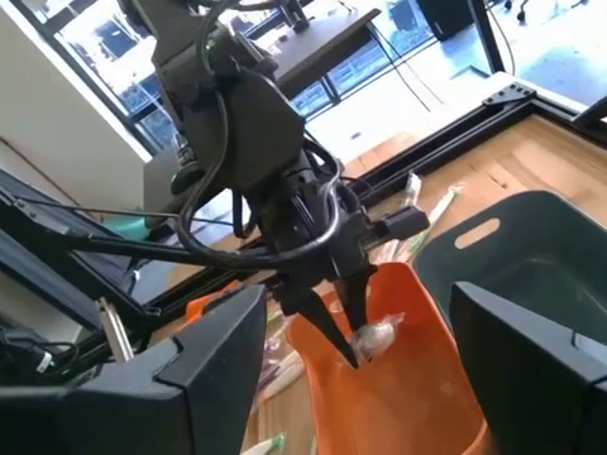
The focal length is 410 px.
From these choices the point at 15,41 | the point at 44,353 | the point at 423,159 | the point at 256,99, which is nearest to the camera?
the point at 256,99

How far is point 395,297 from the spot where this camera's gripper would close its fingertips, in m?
0.33

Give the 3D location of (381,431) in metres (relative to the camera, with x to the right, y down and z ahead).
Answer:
(0.071, 0.185, 0.366)

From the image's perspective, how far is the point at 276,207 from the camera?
29.2cm

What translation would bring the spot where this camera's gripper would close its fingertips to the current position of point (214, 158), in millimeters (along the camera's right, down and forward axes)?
(-68, -58, 132)

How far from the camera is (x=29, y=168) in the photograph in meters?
3.44

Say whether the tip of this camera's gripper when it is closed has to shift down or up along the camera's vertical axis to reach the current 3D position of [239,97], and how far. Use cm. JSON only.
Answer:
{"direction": "up", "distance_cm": 9.3}

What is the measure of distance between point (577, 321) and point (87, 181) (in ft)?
12.70

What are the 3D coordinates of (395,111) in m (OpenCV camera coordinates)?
(0.644, -0.808, 2.836)

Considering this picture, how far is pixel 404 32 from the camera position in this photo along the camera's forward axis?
3269 millimetres

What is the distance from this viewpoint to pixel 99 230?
0.67 m

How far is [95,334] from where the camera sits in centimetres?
82.4

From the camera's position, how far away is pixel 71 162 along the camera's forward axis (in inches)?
137.41

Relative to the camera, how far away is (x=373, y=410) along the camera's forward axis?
1.262 ft

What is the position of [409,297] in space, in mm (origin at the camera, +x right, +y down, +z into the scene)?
(109, 72, 415)

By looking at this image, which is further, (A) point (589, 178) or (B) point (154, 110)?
(B) point (154, 110)

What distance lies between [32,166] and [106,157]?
56.9 centimetres

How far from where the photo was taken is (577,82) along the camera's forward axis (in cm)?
201.2

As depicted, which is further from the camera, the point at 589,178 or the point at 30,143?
the point at 30,143

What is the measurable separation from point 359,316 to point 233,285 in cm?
39.4

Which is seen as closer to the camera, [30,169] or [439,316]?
[439,316]

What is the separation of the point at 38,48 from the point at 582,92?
11.715 feet

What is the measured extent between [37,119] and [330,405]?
3.72 m

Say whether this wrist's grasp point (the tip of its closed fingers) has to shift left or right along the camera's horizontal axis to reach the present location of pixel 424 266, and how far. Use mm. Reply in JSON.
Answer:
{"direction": "right", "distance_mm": 102}

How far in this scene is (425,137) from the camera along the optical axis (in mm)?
686

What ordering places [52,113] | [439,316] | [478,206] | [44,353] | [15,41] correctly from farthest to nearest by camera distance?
[52,113] > [15,41] > [44,353] > [478,206] > [439,316]
